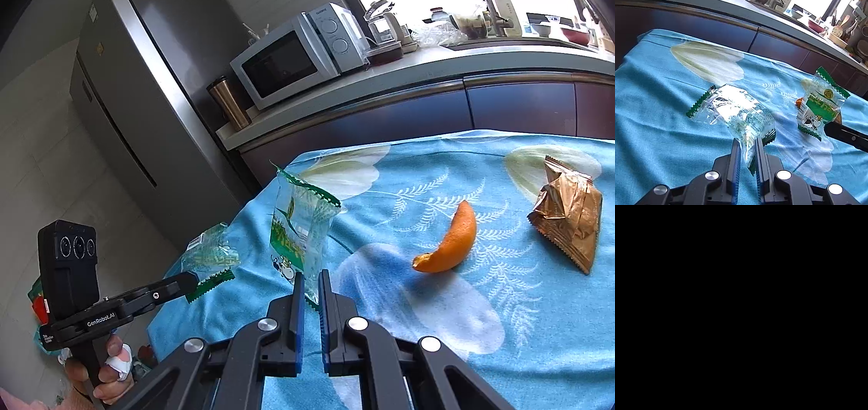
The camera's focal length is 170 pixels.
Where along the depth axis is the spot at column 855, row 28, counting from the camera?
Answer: 1.386m.
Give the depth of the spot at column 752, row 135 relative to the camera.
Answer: 0.120m.
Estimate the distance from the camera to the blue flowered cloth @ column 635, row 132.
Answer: 0.153m.
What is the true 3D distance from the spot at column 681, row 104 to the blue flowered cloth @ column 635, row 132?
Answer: 0.074m.
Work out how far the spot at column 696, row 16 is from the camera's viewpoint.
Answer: 0.501m.
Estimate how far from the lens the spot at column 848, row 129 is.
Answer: 0.170m.
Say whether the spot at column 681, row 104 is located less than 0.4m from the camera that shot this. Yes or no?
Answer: Yes.
